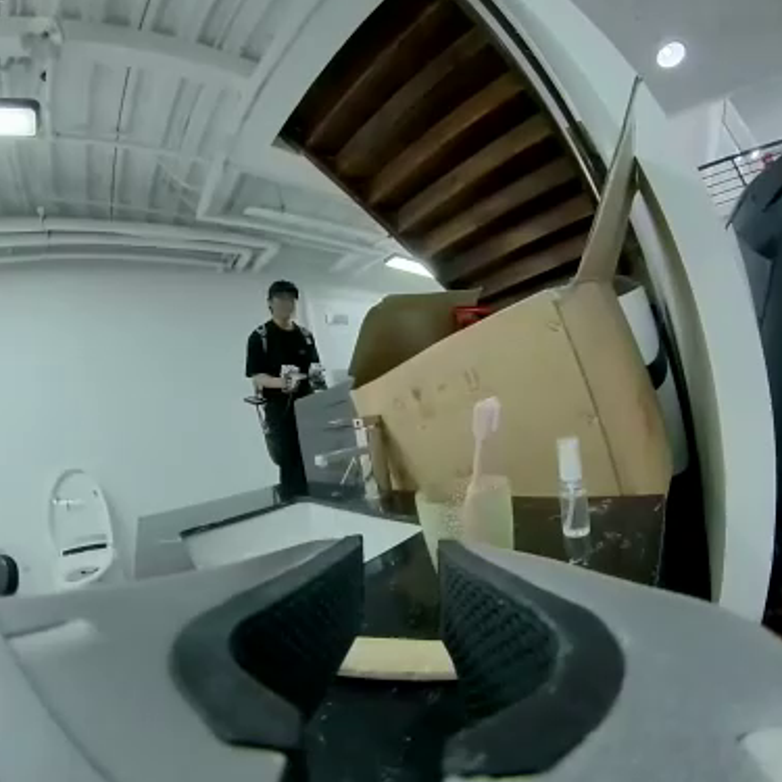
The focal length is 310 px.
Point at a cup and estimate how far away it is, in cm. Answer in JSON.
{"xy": [484, 522], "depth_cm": 21.8}
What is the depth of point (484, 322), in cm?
41.8
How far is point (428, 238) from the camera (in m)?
2.071
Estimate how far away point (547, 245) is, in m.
1.902
